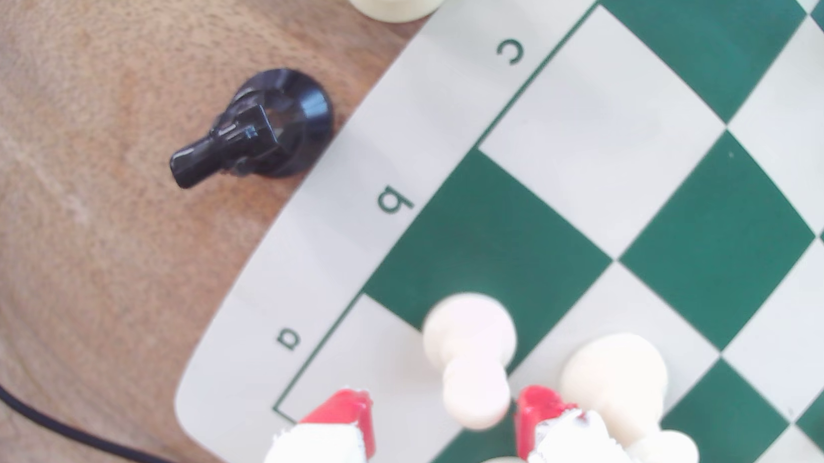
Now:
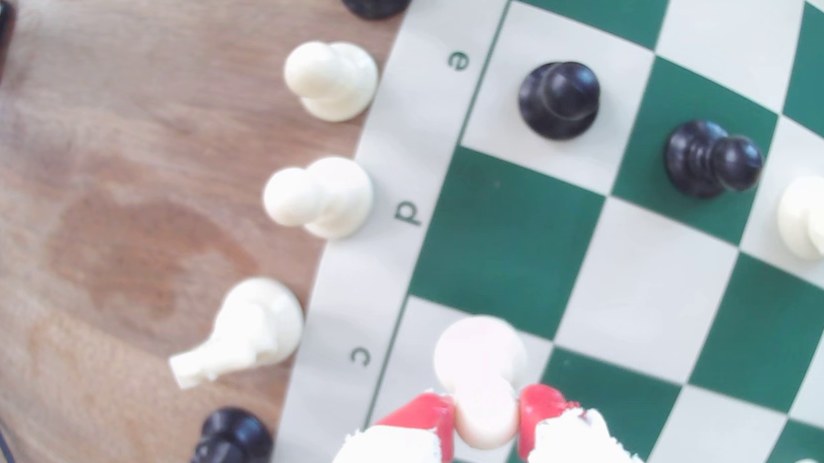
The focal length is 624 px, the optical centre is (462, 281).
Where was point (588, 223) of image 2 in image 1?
[785, 31]
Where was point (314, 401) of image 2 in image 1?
[416, 95]
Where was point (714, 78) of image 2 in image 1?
out of view
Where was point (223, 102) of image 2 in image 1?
out of view
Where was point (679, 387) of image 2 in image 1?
[809, 239]
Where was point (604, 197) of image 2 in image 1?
[802, 18]
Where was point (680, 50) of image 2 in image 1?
out of view
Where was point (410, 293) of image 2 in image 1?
[594, 8]
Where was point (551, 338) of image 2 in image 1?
[721, 125]
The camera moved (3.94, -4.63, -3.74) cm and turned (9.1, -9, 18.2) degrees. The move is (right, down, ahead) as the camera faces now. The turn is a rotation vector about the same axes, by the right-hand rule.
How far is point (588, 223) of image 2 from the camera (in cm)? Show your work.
In image 1: (785, 31)
Lens distortion: too large to triangulate
Depth by eye ≈ 14.2 cm
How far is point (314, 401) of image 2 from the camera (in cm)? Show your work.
In image 1: (416, 95)
Lens distortion: too large to triangulate
Depth by eye ≈ 15.3 cm
